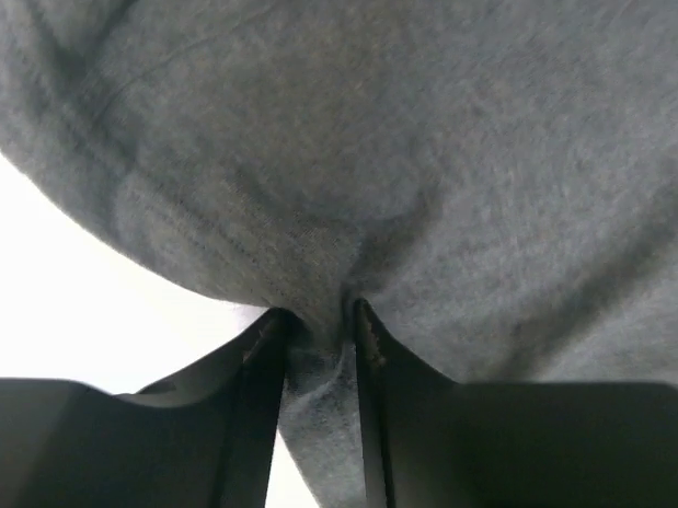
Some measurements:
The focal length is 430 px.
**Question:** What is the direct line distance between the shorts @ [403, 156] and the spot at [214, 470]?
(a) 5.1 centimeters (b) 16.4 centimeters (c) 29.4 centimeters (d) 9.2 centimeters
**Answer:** d

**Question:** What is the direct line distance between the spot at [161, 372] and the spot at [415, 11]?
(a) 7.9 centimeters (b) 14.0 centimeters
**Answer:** b

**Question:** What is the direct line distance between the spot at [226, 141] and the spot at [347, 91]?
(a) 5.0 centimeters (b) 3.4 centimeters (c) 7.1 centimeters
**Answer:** b

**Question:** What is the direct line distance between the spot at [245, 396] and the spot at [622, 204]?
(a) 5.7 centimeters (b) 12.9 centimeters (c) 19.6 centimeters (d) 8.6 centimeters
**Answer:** b

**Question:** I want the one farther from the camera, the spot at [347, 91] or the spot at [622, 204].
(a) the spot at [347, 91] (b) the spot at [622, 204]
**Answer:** b

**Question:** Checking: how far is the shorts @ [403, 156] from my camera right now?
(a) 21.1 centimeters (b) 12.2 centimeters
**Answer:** b

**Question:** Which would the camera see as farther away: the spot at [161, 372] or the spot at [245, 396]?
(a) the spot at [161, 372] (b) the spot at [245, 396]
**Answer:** a

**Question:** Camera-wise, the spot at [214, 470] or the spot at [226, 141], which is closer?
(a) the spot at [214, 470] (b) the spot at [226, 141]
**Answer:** a

